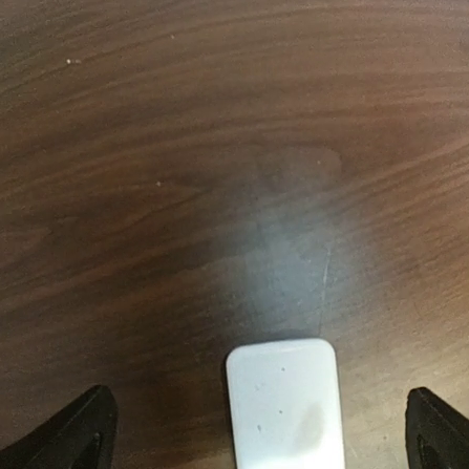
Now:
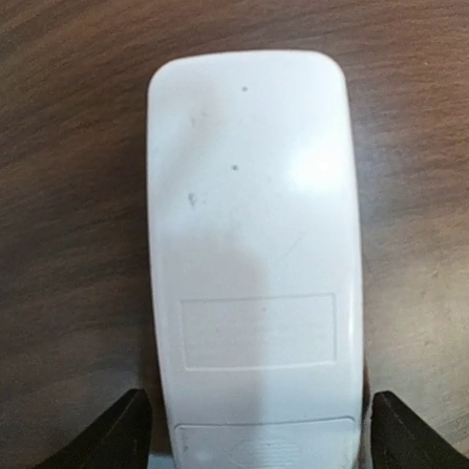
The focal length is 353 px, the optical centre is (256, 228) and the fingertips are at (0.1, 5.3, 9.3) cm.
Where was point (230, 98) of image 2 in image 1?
[276, 374]
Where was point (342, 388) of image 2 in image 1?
out of view
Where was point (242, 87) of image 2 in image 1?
[282, 368]
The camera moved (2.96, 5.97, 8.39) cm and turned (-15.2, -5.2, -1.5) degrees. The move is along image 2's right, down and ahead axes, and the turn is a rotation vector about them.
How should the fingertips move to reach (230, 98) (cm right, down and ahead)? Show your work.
In image 1: (276, 374)
Lens distortion: too large to triangulate
Depth: about 8.6 cm
Right of the camera: about -0.7 cm
Down from the camera: about -3.3 cm
From the fingertips = (right, down, depth) - fingertips = (-0.7, -3.3, 8.6) - (0.1, 5.3, 9.3) = (-0.8, -8.6, -0.7) cm
Between the fingers? no
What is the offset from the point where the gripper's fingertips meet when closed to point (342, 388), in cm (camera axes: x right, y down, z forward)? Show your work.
In image 1: out of view, so can't triangulate
Depth: about 8.2 cm
Right of the camera: about 2.2 cm
Down from the camera: about 4.1 cm
From the fingertips = (right, down, depth) - fingertips = (2.2, 4.1, 8.2) - (0.1, 5.3, 9.3) = (2.1, -1.2, -1.1) cm
Between the fingers? maybe
